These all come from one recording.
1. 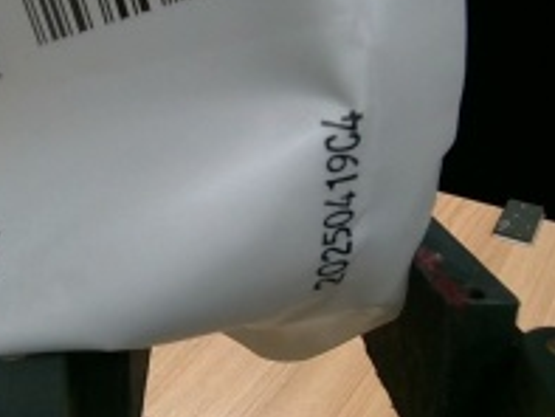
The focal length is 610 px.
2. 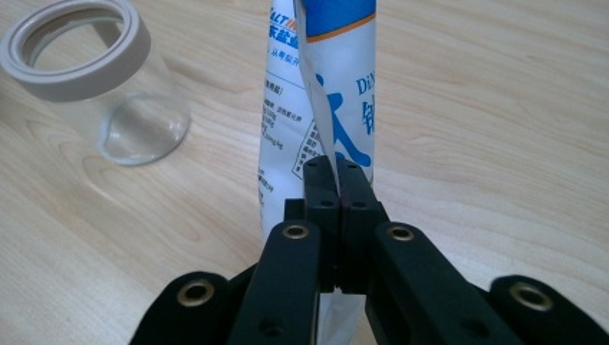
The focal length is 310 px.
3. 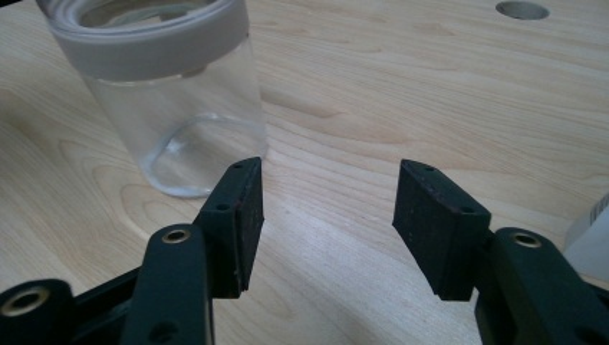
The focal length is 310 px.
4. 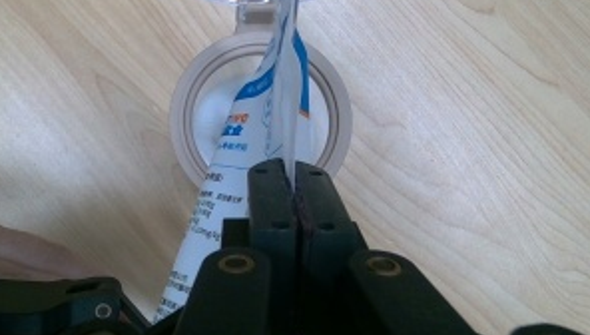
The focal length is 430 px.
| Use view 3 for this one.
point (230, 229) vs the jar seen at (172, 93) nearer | point (230, 229) |
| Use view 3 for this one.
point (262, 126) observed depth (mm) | 183 |
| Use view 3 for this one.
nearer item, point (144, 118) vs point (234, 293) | point (234, 293) |
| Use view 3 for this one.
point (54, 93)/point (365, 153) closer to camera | point (365, 153) |
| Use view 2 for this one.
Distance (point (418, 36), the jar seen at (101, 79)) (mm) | 274 |
